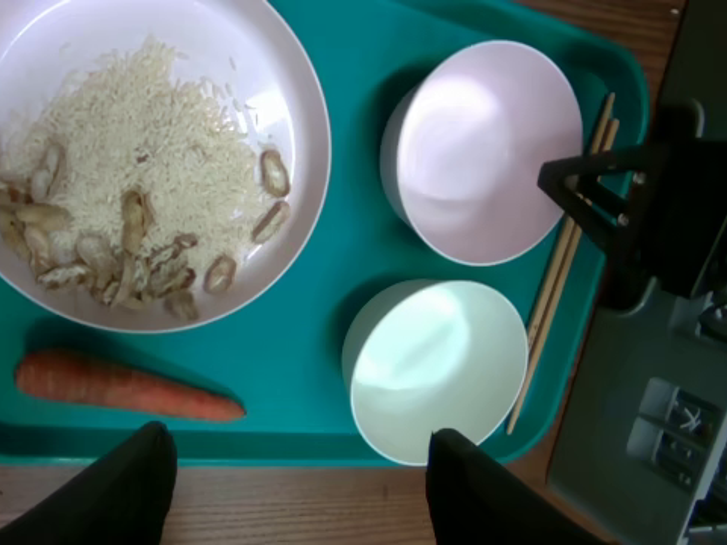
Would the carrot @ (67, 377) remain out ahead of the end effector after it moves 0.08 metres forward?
Yes

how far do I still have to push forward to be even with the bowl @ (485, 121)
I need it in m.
Around 0.238 metres

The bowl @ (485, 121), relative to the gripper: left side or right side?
Right

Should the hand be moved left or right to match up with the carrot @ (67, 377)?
Left

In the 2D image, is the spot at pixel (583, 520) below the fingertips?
Yes

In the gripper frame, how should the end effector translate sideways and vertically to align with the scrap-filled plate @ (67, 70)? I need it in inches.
Left by 4.4 inches, up by 2.2 inches

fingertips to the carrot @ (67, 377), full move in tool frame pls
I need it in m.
Left by 0.119 metres, down by 0.085 metres, forward by 0.129 metres

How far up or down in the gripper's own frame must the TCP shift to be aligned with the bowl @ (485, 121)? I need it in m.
Up by 0.024 metres

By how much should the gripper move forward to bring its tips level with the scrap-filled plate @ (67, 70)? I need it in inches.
Around 7.1 inches

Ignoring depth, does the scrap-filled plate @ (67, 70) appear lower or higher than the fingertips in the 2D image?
Higher

